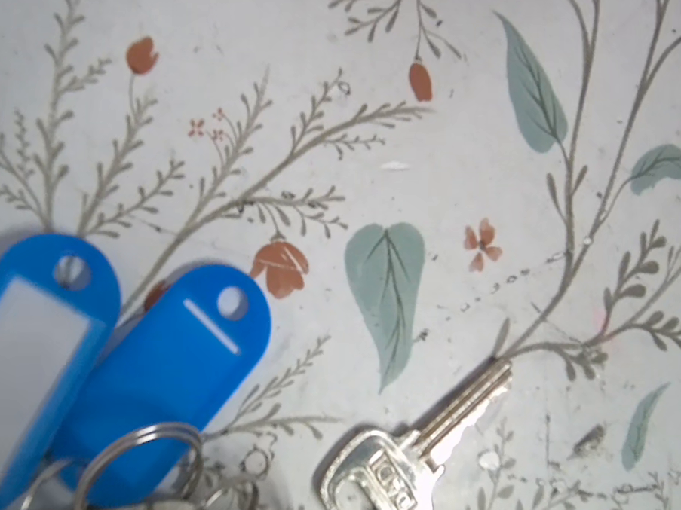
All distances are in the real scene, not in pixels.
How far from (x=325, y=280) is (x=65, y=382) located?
2.13 inches

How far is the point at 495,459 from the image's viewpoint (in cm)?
12.0

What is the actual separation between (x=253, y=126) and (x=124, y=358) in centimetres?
5.1

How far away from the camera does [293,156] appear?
0.11m

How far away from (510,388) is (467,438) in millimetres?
16

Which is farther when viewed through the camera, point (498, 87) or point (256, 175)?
point (498, 87)

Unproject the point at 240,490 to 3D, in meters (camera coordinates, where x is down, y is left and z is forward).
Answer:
(0.045, 0.021, 0.097)

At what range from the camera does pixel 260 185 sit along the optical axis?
0.348 feet

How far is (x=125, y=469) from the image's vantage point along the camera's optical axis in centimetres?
8.7

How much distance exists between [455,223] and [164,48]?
0.237 feet

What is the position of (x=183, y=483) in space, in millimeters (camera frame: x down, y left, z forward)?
(42, 31, 93)

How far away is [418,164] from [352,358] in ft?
0.15

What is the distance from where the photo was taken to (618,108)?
0.478 ft

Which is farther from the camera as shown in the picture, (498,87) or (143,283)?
(498,87)

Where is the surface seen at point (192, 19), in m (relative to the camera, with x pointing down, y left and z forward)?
(-0.044, 0.031, 0.105)

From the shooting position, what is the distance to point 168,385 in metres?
0.09

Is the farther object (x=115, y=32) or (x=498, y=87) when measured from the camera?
(x=498, y=87)

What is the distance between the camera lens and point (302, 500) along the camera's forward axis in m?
0.10

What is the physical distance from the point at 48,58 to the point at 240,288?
5.4cm

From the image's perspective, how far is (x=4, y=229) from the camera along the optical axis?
0.09 meters

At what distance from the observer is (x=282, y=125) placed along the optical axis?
0.11 meters
